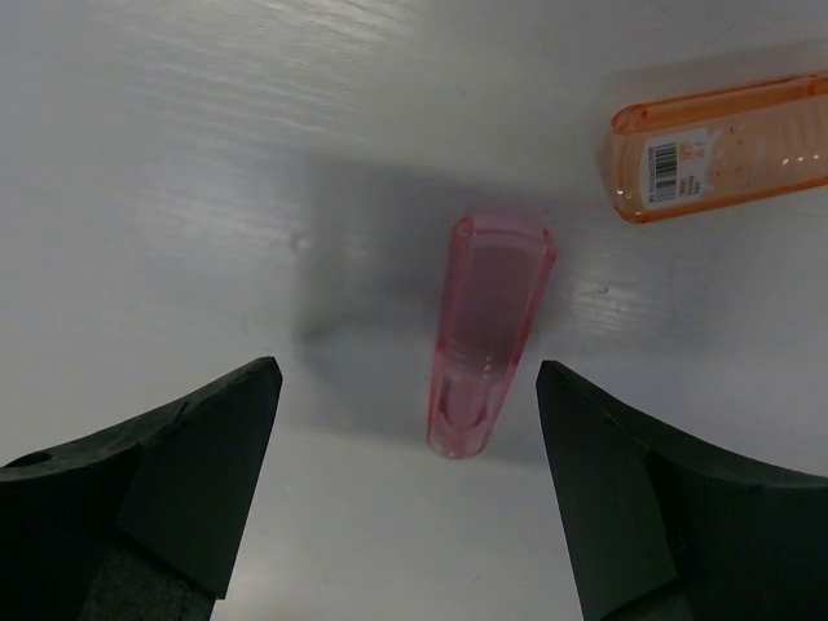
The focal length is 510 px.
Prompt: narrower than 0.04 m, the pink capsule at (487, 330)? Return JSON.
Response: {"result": true}

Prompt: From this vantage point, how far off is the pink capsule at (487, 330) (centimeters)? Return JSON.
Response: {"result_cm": 14.2}

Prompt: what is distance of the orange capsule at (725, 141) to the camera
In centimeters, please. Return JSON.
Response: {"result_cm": 10.8}

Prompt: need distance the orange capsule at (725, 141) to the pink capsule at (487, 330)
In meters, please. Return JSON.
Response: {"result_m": 0.072}

